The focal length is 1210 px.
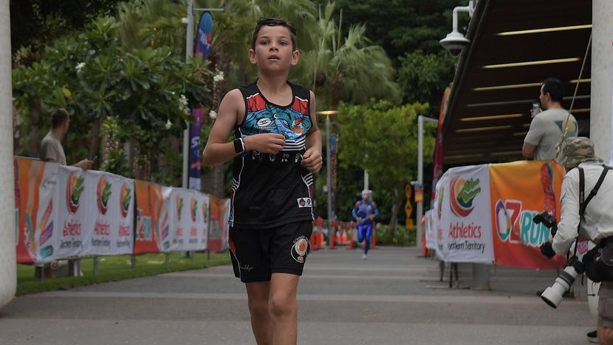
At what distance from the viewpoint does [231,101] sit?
18.0ft

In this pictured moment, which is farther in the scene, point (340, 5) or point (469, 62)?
point (340, 5)

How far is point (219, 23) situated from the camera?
33806mm

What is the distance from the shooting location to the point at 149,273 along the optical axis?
18.0 meters

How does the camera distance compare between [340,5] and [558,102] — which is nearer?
[558,102]

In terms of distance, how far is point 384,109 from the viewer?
5639 cm

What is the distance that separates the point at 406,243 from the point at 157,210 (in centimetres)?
3477

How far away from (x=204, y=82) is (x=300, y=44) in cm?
1464

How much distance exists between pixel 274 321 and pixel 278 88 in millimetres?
1077

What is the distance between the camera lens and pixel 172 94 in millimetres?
21818

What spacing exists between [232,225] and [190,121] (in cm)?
1748

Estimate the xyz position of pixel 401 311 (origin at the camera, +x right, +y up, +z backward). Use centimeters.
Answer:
(89, -130, -1135)

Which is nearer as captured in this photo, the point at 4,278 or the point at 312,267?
the point at 4,278

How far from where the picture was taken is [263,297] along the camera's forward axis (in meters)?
5.60

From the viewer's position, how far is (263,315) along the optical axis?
18.4ft

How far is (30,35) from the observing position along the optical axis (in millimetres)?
15079

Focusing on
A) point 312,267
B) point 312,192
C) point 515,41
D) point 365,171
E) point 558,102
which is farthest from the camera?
point 365,171

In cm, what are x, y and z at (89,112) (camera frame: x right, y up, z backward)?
(-395, 110, -2178)

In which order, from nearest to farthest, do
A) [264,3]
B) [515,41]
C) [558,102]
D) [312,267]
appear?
[558,102]
[515,41]
[312,267]
[264,3]

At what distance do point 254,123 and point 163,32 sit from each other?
1197 inches

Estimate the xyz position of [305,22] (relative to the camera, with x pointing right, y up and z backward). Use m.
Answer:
(-0.04, 4.69, -37.81)

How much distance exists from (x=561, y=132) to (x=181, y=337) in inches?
204

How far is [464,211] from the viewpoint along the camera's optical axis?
15.2m
